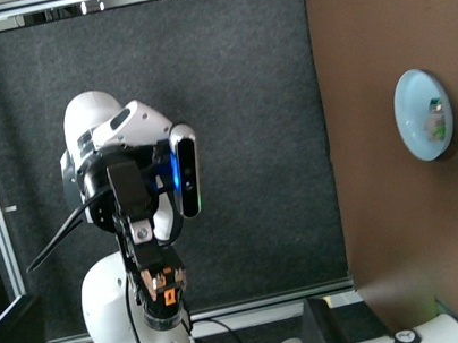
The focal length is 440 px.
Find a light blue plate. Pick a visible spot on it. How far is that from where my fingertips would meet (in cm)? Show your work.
Where the fingertips would meet: pixel (178, 307), depth ≈ 16.4 cm
Light blue plate: pixel (416, 88), depth ≈ 87.5 cm
Ahead = object depth − fingertip depth = 87.5 − 16.4 = 71.1 cm
Right of the fingertips ≈ 43.1 cm
Down from the fingertips ≈ -17.9 cm
Total distance = √(ahead² + right² + down²) = √(71.1² + 43.1² + (-17.9)²) = 85.0 cm
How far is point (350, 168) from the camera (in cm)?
137.3
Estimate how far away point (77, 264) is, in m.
1.61
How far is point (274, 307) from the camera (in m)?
1.60
